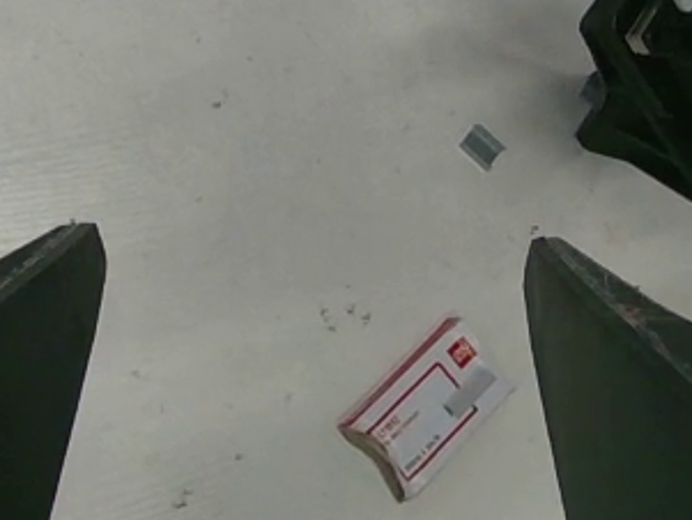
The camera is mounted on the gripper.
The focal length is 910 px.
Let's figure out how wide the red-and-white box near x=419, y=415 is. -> About 4.0 centimeters across.
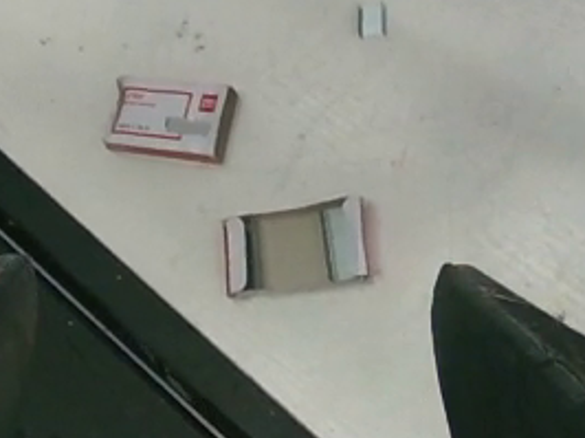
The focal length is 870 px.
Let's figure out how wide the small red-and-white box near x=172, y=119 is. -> About 3.9 centimeters across.
